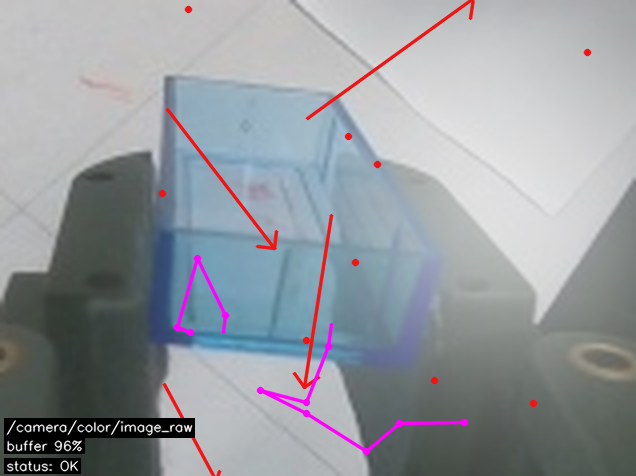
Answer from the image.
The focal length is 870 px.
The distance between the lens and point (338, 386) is 19.3 centimetres.
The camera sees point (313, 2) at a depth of 25.1 centimetres.
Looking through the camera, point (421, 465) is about 8.9 centimetres away.
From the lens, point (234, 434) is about 18.0 centimetres away.
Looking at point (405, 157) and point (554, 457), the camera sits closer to point (554, 457).
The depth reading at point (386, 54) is 24.9 centimetres.
